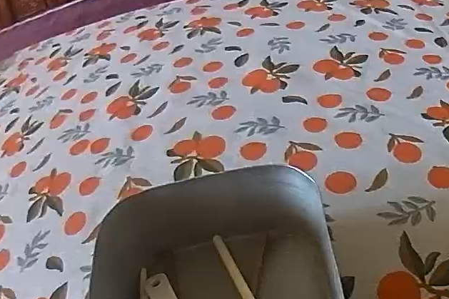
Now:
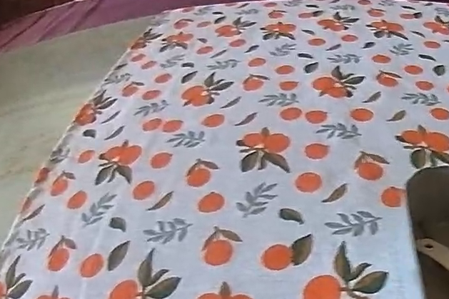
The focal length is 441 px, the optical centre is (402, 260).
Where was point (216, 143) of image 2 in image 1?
[14, 194]
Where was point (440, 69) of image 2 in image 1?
[242, 59]
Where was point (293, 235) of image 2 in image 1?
[53, 285]
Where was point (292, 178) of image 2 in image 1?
[63, 222]
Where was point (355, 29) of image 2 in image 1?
[171, 34]
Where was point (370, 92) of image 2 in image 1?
[158, 104]
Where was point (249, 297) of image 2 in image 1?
out of view
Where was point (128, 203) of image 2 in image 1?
out of view
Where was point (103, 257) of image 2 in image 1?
out of view
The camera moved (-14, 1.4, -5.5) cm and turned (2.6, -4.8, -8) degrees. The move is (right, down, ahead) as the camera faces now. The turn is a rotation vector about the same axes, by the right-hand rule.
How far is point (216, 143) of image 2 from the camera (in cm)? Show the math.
In image 1: (14, 194)
Lens distortion: too large to triangulate
Estimated depth ≈ 35.4 cm
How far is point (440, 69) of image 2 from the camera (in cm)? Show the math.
In image 1: (242, 59)
Lens distortion: too large to triangulate
Estimated depth ≈ 46.1 cm
